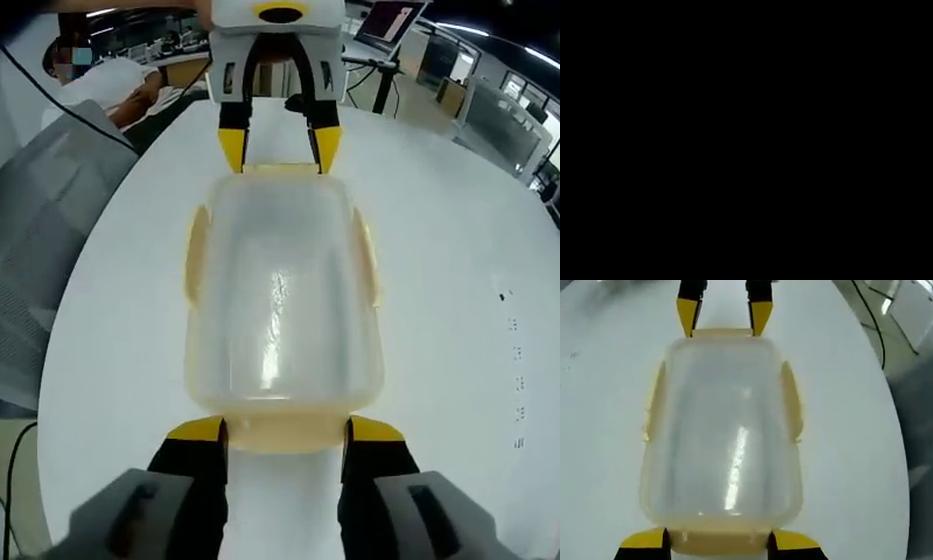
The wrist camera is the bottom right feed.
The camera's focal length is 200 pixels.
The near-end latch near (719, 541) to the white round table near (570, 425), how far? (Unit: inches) 11 in.
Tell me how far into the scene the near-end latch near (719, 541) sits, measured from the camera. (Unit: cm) 10 cm.
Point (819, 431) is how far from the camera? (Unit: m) 0.25 m.
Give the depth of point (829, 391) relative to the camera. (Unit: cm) 28 cm.
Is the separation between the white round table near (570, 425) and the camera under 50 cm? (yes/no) Yes.
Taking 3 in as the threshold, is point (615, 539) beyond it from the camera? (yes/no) Yes.
